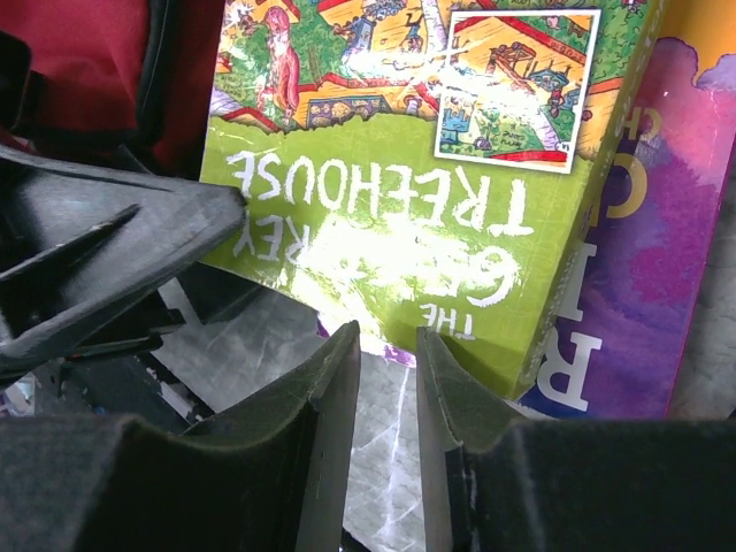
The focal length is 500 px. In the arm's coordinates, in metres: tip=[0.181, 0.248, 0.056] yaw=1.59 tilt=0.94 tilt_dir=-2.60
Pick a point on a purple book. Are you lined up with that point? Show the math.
Purple book: pixel (658, 253)
Going straight down, the gripper lands at: (389, 335)
Error right in the picture ≈ 0.067 m
Error up in the picture ≈ 0.025 m
Picture right, in the arm's axes = (cos(yaw), sin(yaw)) = (cos(1.59), sin(1.59)) = (-0.019, 1.000)
Picture up, in the arm's axes = (-sin(yaw), cos(yaw)) = (-1.000, -0.019)
Move = error right · picture right + error up · picture up = 0.067 · (-0.019, 1.000) + 0.025 · (-1.000, -0.019) = (-0.026, 0.067) m
New position = tip + move = (0.181, 0.248) + (-0.026, 0.067) = (0.155, 0.315) m
Distance to move = √((-0.026)² + 0.067²) = 0.072 m
Lined up (within 0.02 m)? 0.072 ≥ 0.02, so no
